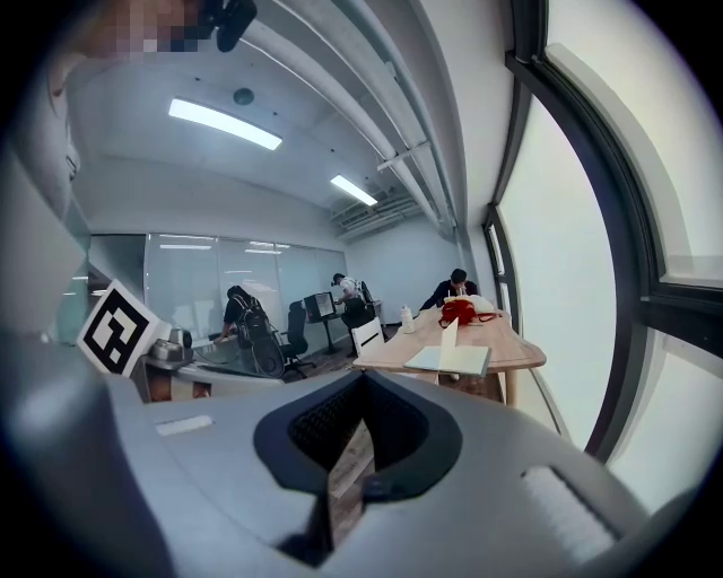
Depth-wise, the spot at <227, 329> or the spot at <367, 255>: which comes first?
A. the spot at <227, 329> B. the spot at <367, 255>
A
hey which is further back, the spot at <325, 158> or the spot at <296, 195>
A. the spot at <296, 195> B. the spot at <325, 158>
A
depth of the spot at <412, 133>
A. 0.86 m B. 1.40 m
A
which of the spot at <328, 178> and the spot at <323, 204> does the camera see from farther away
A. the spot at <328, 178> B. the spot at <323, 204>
B
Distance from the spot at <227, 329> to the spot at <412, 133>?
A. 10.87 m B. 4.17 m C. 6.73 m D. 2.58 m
D
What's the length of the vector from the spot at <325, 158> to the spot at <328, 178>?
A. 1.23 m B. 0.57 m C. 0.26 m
B
